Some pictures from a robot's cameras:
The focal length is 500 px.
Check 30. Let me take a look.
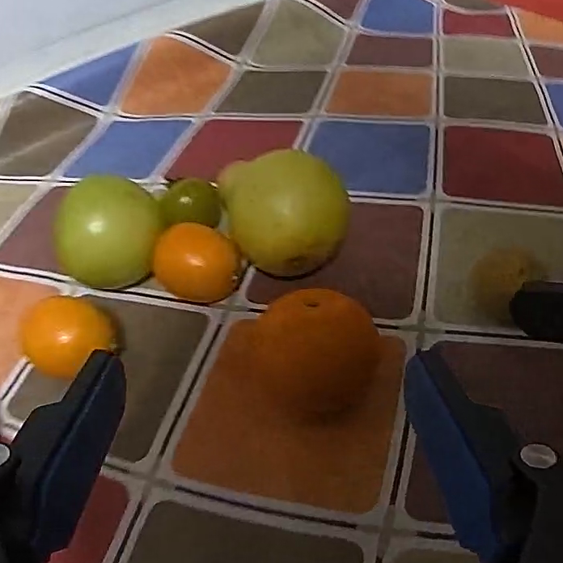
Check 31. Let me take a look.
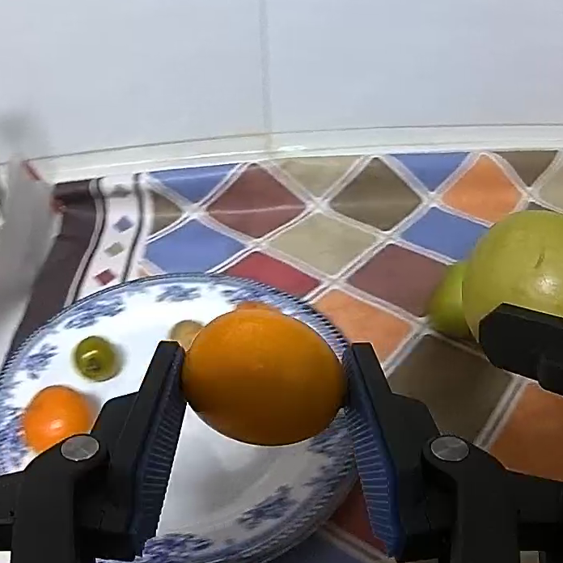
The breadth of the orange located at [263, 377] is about 39 millimeters.
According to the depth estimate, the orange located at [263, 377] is 106 millimeters from the camera.
